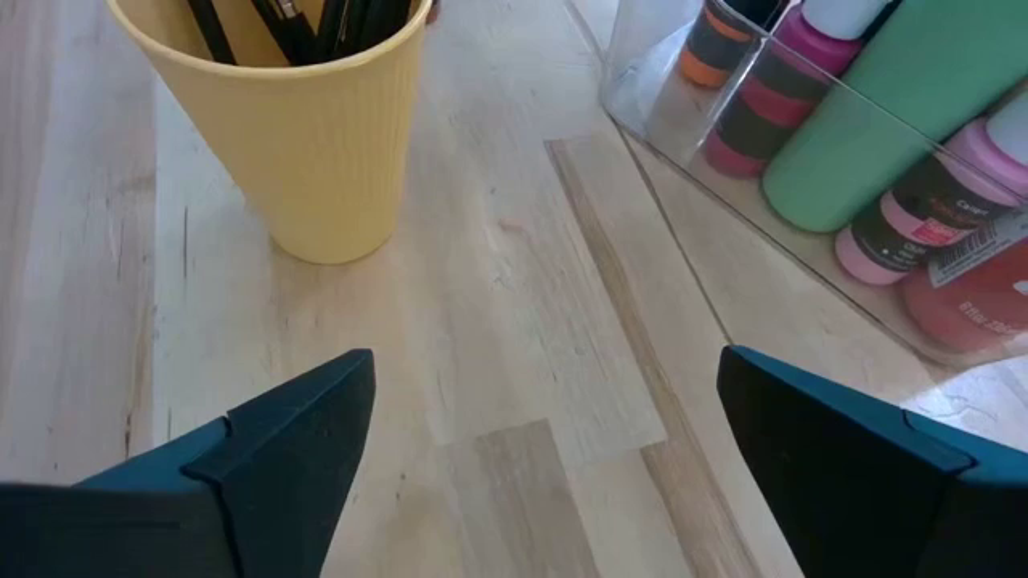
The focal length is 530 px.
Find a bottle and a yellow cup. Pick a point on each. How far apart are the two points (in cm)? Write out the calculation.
Bottle: pixel (943, 201), depth ≈ 20.3 cm
Yellow cup: pixel (305, 126), depth ≈ 13.9 cm
Offset across the image ≈ 22.5 cm
Depth offset = 20.3 - 13.9 = 6.4 cm
Total distance = sqrt(offset across the image^2 + depth offset^2) = sqrt(22.5^2 + 6.4^2) = 23.4 cm
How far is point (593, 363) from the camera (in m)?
0.213
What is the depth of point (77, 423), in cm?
17.5
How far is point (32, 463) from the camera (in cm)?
16.7
